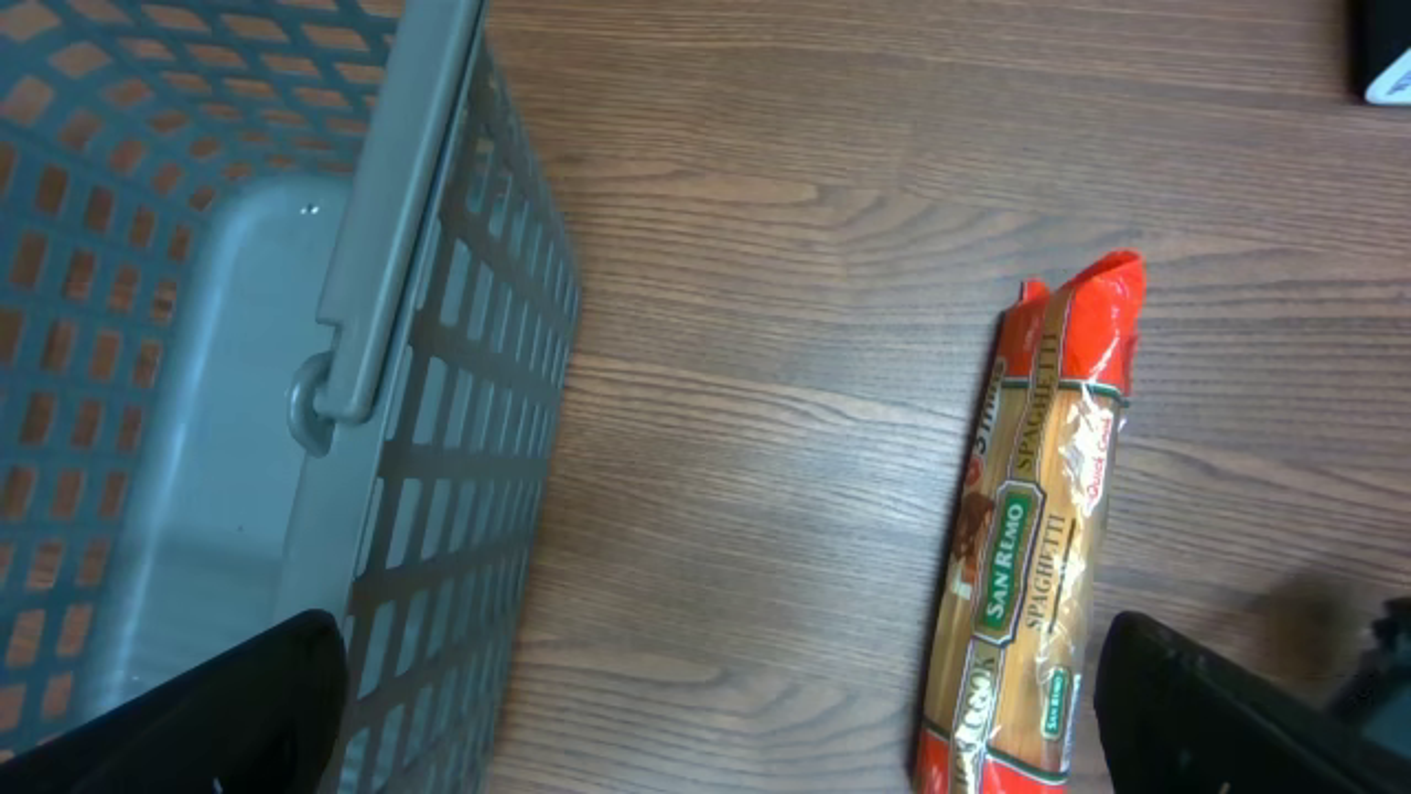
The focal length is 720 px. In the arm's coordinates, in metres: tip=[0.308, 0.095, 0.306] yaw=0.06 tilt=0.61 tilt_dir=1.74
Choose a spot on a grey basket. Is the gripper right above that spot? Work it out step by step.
Grey basket: pixel (292, 283)
Where the gripper would land: (748, 543)
Offset right in the picture ≈ -0.284 m
Offset up in the picture ≈ 0.153 m
Picture right, in the arm's axes = (cos(yaw), sin(yaw)) = (cos(0.06), sin(0.06)) = (0.998, 0.060)
Picture up, in the arm's axes = (-sin(yaw), cos(yaw)) = (-0.060, 0.998)
Move = offset right × picture right + offset up × picture up = -0.284 × (0.998, 0.060) + 0.153 × (-0.060, 0.998) = (-0.293, 0.136) m
Goal = tip + move = (0.308, 0.095) + (-0.293, 0.136) = (0.015, 0.231) m
Length of the move = √((-0.293)² + 0.136²) = 0.323 m
Lined up (within 0.02 m)? 0.323 ≥ 0.02, so no
